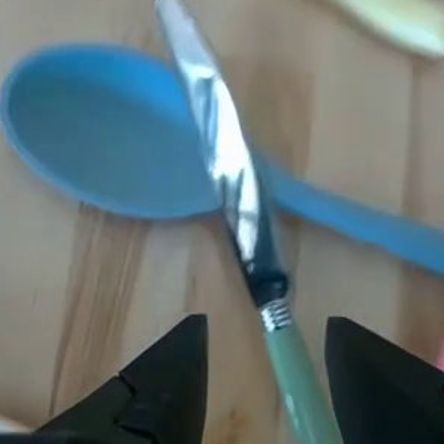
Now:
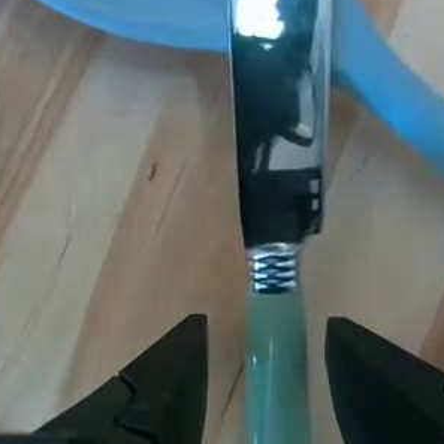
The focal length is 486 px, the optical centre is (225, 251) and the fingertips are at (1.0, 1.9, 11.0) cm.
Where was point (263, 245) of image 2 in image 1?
[266, 304]
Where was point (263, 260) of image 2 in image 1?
[268, 312]
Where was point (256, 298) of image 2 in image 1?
[271, 338]
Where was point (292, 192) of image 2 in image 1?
[272, 269]
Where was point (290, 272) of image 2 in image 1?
[285, 314]
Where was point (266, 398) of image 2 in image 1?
[304, 418]
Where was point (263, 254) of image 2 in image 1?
[267, 308]
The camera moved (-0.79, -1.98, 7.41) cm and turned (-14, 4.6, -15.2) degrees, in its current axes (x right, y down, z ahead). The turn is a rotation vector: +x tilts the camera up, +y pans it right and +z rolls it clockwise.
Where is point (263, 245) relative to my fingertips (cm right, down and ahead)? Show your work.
Same point in image 1: (266, 304)
Lens distortion: small
Corrected for the turn = (266, 304) rotated by (14, -4.6, 15.2) degrees = (228, 190)
Disparity in y = 190 - 245 = -55 px
Pixels from centre = 190 - 251 = -61 px
Depth = (focal length · move down - pixels from centre · move ahead) / disparity = (486 · (-1.98) - (-61) · 7.41) / (-55) = (-962.28 - (-452.01)) / (-55) = -510.27 / (-55) = 9.3 cm
Right of the camera = (x - centre x) · depth / focal length = (263 - 225) · 9.3 / 486 = 0.7 cm
Down from the camera = (y - centre y) · depth / focal length = (245 - 251) · 9.3 / 486 = -0.1 cm
From the fingertips = (right, down, depth) - fingertips = (0.7, -0.1, 9.3) - (1.0, 1.9, 11.0) = (-0.3, -2.0, -1.7) cm
Between the fingers? no
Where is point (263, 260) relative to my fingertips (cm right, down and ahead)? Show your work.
Same point in image 1: (268, 312)
Lens distortion: small
Corrected for the turn = (268, 312) rotated by (14, -4.6, 15.2) degrees = (227, 198)
Disparity in y = 198 - 260 = -62 px
Pixels from centre = 198 - 251 = -53 px
Depth = (focal length · move down - pixels from centre · move ahead) / disparity = (486 · (-1.98) - (-53) · 7.41) / (-62) = (-962.28 - (-392.73)) / (-62) = -569.55 / (-62) = 9.2 cm
Right of the camera = (x - centre x) · depth / focal length = (263 - 225) · 9.2 / 486 = 0.7 cm
Down from the camera = (y - centre y) · depth / focal length = (260 - 251) · 9.2 / 486 = 0.2 cm
From the fingertips = (right, down, depth) - fingertips = (0.7, 0.2, 9.2) - (1.0, 1.9, 11.0) = (-0.3, -1.7, -1.8) cm
Between the fingers? no
